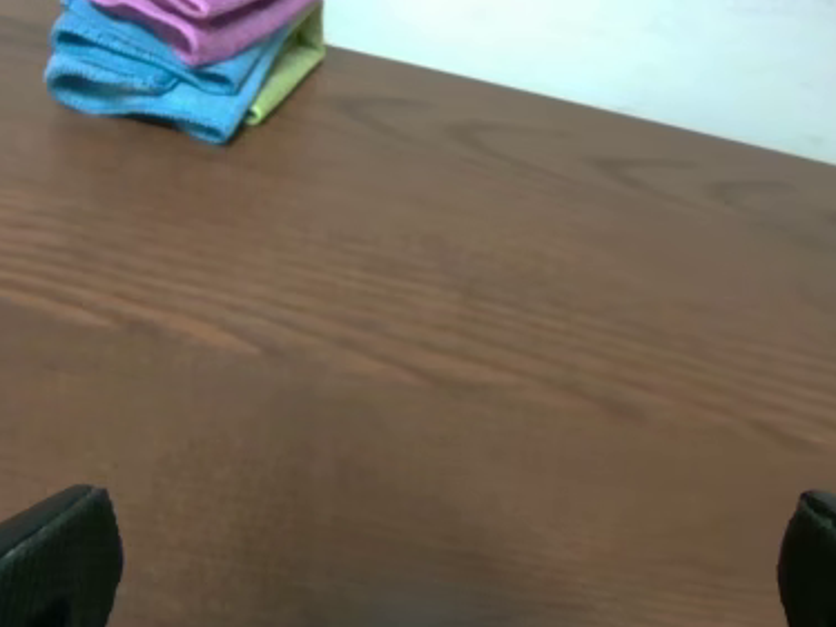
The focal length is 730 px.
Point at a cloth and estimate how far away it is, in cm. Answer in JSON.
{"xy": [114, 76], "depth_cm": 41.8}
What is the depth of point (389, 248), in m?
0.40
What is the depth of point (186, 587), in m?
0.23
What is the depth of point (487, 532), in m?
0.28
